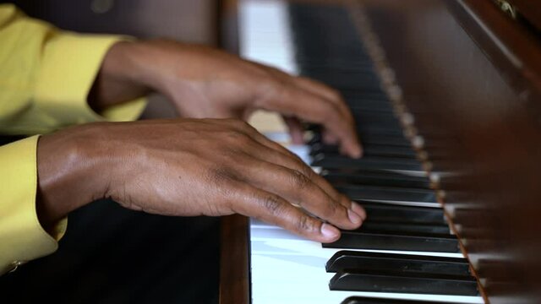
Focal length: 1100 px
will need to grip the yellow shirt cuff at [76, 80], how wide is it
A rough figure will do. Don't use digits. Seventy-six millimetres
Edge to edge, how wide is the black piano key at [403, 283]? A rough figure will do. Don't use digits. Eleven millimetres
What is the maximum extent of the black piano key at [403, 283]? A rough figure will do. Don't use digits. Eighty-seven millimetres
